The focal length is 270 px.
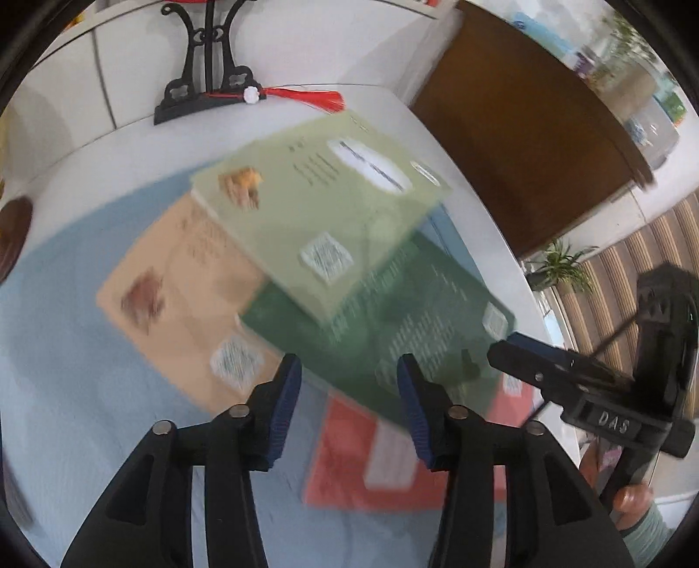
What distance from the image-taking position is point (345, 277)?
197 mm

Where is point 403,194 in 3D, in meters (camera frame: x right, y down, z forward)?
(0.055, -0.094, 0.244)

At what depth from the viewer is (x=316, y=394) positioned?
0.569 ft

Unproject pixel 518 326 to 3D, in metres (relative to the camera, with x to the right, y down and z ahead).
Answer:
(0.196, 0.040, 0.259)

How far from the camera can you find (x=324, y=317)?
18.3 cm

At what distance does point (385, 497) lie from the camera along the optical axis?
159mm

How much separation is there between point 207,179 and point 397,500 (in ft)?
0.99

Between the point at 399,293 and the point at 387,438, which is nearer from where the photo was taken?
the point at 387,438

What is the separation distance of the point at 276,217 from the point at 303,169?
58 mm

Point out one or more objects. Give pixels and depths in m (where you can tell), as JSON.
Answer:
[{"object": "desk", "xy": [66, 166]}, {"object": "overlapping books", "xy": [315, 219], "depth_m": 0.206}]

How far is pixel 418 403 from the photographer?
86 millimetres

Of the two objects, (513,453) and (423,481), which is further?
(423,481)

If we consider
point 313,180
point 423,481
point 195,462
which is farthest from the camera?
point 313,180

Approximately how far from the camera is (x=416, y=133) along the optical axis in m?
0.33

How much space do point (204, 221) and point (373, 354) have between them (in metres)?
0.17

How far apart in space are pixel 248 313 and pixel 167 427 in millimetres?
116

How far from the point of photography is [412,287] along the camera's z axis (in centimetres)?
21.6

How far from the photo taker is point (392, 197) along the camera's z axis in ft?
0.78
